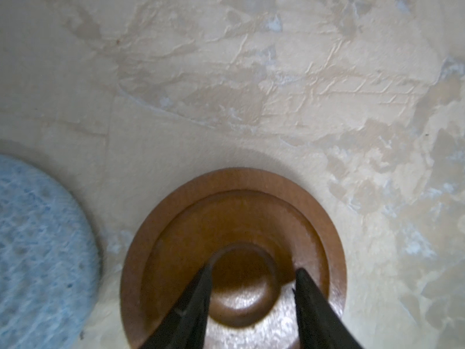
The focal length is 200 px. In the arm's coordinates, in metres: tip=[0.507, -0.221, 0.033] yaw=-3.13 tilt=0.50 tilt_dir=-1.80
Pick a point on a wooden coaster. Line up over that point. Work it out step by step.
Wooden coaster: at (241, 218)
Going straight down, the gripper lands at: (249, 276)
Gap right in the picture ~ -0.005 m
Gap up in the picture ~ 0.028 m
Picture right, in the arm's axes = (cos(yaw), sin(yaw)) = (cos(-3.13), sin(-3.13)) = (-1.000, -0.012)
Picture up, in the arm's axes = (-sin(yaw), cos(yaw)) = (0.012, -1.000)
Move = gap right * picture right + gap up * picture up = -0.005 * (-1.000, -0.012) + 0.028 * (0.012, -1.000) = (0.005, -0.028) m
Target = tip + move = (0.507, -0.221) + (0.005, -0.028) = (0.512, -0.249) m
Length of the move = sqrt(0.005**2 + (-0.028)**2) = 0.028 m
Lined up before moving (within 0.02 m)? 0.028 >= 0.02, so no
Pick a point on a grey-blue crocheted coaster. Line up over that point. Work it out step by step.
Grey-blue crocheted coaster: at (41, 252)
Going straight down, the gripper lands at: (249, 276)
Gap right in the picture ~ -0.094 m
Gap up in the picture ~ 0.016 m
Picture right, in the arm's axes = (cos(yaw), sin(yaw)) = (cos(-3.13), sin(-3.13)) = (-1.000, -0.012)
Picture up, in the arm's axes = (-sin(yaw), cos(yaw)) = (0.012, -1.000)
Move = gap right * picture right + gap up * picture up = -0.094 * (-1.000, -0.012) + 0.016 * (0.012, -1.000) = (0.094, -0.015) m
Target = tip + move = (0.507, -0.221) + (0.094, -0.015) = (0.601, -0.236) m
Length of the move = sqrt(0.094**2 + (-0.015)**2) = 0.095 m
Lined up before moving (within 0.02 m)? 0.095 >= 0.02, so no
